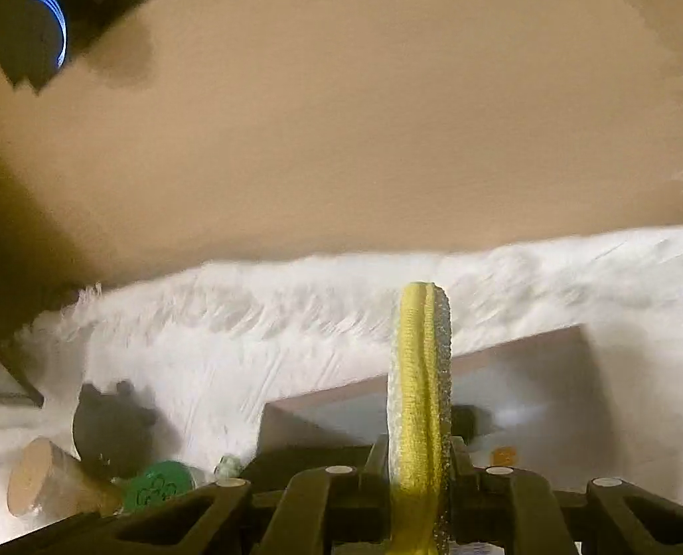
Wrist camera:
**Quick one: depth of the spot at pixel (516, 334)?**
around 11.7 in

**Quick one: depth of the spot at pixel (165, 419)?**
around 16.0 in

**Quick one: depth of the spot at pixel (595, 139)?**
around 9.7 in

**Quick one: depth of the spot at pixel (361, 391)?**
around 11.3 in

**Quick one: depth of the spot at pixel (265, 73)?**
around 11.0 in

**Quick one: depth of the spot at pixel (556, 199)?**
around 11.0 in

